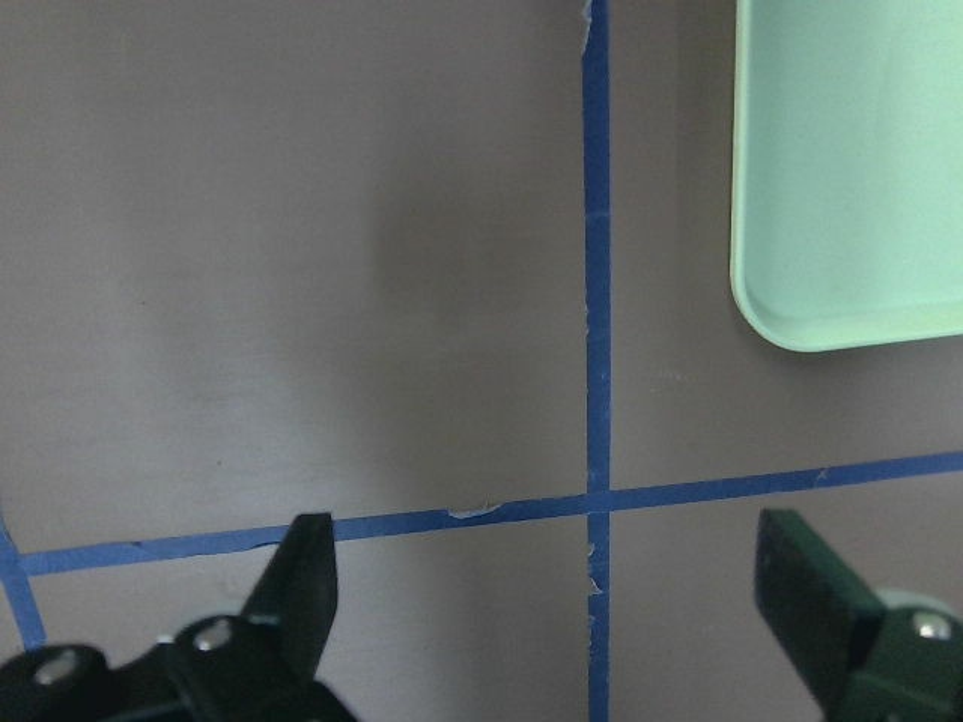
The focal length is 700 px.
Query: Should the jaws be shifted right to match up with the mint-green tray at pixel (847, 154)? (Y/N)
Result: Y.
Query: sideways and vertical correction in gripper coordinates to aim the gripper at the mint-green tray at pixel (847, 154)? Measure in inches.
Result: Right by 4.7 in, up by 3.6 in.
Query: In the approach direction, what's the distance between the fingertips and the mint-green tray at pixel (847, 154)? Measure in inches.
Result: 5.1 in.
